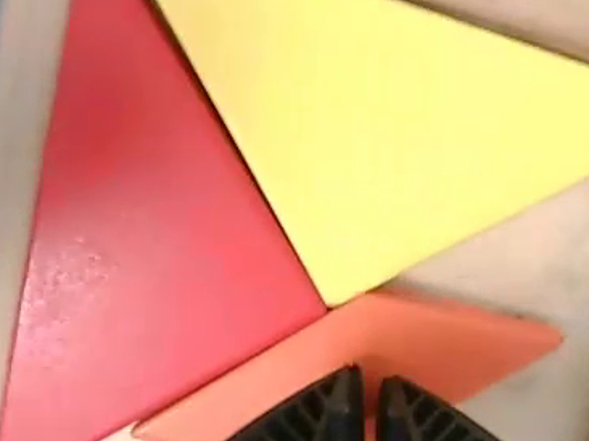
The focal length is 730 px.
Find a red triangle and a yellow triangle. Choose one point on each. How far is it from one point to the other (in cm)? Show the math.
Red triangle: at (166, 277), depth ≈ 12.1 cm
Yellow triangle: at (395, 126), depth ≈ 11.6 cm
Offset in the image plane ≈ 4.5 cm
Depth offset = 12.1 - 11.6 = 0.5 cm
Total distance = sqrt(offset in the image plane^2 + depth offset^2) = sqrt(4.5^2 + 0.5^2) = 4.5 cm
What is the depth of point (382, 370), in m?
0.127
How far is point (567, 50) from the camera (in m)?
0.116
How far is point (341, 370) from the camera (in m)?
0.121
